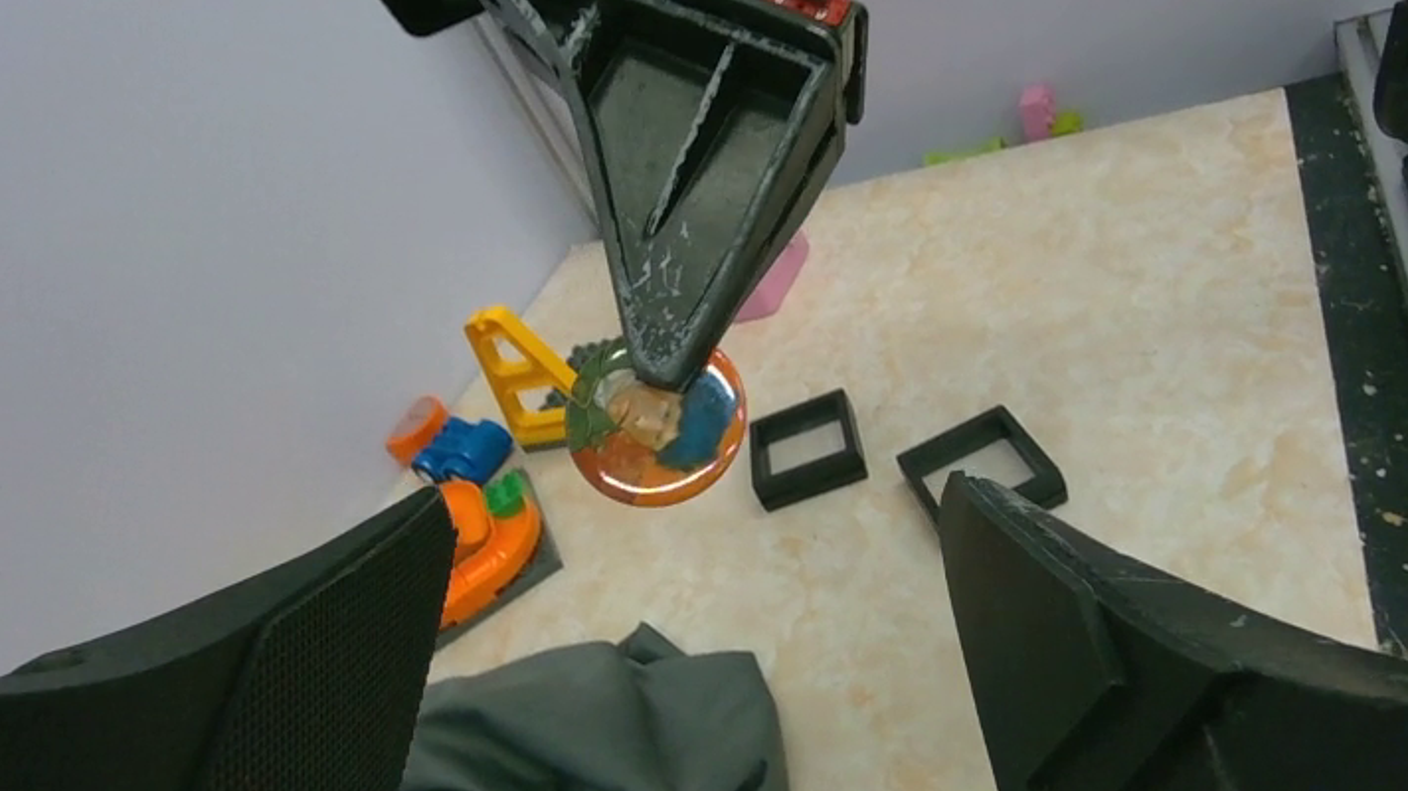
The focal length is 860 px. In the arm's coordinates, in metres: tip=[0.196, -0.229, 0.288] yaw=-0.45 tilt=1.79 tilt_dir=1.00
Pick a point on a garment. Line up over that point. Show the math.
Garment: pixel (608, 740)
Spot straight below the gripper: below the image
Offset right in the image ≈ -0.158 m
Offset up in the image ≈ 0.116 m
Image right, in the arm's axes = (cos(yaw), sin(yaw)) = (cos(-0.45), sin(-0.45)) = (0.900, -0.435)
Image up, in the arm's axes = (-sin(yaw), cos(yaw)) = (0.435, 0.900)
Move = offset right × image right + offset up × image up = -0.158 × (0.900, -0.435) + 0.116 × (0.435, 0.900) = (-0.092, 0.173) m
Goal = tip + move = (0.196, -0.229) + (-0.092, 0.173) = (0.104, -0.056) m
Length of the move = √((-0.092)² + 0.173²) = 0.196 m
Already lined up (within 0.02 m)? 0.196 ≥ 0.02, so no
